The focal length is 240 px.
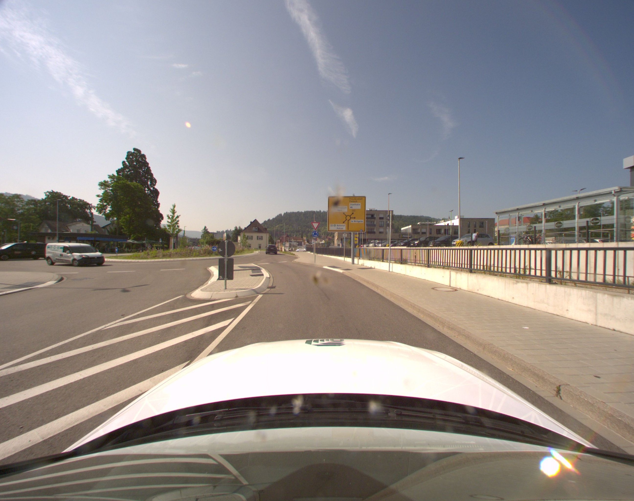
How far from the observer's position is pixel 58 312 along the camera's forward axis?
5943 mm

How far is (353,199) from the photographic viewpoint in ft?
63.5

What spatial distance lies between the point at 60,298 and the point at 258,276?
6.55 metres

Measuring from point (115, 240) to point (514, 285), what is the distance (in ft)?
207

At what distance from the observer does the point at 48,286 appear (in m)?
10.1

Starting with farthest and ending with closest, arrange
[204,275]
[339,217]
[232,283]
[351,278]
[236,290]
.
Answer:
[339,217] → [204,275] → [351,278] → [232,283] → [236,290]

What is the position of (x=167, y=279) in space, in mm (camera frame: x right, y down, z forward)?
(-7665, 1514, 11814)

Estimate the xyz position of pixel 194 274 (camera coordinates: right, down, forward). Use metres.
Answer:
(-7.55, 1.47, 14.05)

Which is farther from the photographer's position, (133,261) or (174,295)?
(133,261)

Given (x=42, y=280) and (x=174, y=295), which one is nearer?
(x=174, y=295)

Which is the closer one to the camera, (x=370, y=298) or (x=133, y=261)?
(x=370, y=298)

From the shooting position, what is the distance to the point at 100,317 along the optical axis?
536 centimetres

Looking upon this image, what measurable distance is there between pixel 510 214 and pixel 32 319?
24319 mm

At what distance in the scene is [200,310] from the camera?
5.83 meters

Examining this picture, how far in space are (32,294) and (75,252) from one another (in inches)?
610

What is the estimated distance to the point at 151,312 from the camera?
18.8 ft

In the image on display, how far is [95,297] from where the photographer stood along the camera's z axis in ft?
25.6

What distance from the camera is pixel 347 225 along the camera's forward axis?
63.6 feet

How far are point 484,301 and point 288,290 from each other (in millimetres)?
5804

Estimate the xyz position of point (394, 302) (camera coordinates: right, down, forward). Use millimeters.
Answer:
(1991, 1420, 6441)

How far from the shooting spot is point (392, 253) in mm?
13416

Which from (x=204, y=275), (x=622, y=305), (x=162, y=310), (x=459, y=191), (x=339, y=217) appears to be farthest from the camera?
(x=459, y=191)

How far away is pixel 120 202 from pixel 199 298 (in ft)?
204
